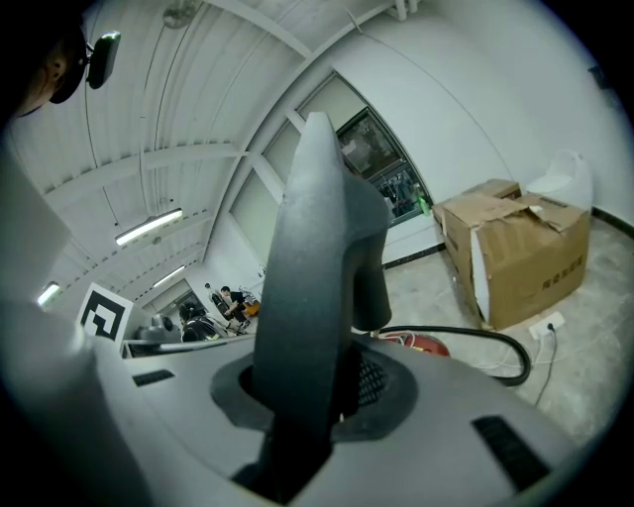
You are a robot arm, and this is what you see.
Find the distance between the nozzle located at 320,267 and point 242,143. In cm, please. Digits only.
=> 274
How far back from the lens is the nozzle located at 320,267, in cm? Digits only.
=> 6
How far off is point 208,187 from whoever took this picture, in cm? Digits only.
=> 244
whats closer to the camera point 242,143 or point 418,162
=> point 418,162
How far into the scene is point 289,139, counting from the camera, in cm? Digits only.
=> 188
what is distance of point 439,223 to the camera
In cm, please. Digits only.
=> 102
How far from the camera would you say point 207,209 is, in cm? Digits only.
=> 304
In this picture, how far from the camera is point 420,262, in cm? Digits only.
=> 156
